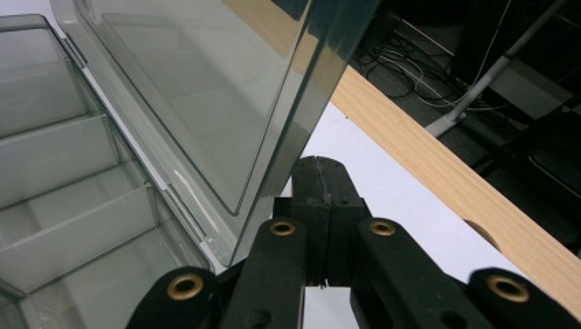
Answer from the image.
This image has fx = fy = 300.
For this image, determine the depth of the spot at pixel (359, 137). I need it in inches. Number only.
10.0
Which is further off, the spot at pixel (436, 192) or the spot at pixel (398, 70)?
spot at pixel (398, 70)
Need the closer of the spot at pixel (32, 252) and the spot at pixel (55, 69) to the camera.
spot at pixel (32, 252)
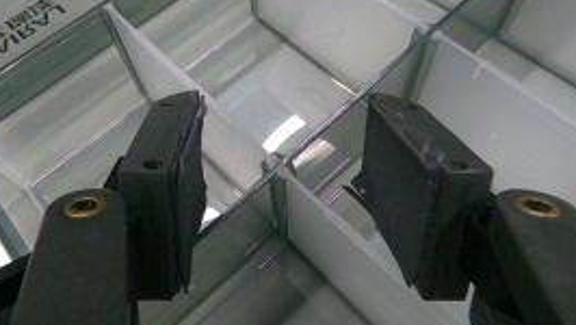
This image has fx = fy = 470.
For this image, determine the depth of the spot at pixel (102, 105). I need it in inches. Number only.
5.7
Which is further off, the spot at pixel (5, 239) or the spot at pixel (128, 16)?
spot at pixel (128, 16)
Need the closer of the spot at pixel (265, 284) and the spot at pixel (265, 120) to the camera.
spot at pixel (265, 284)
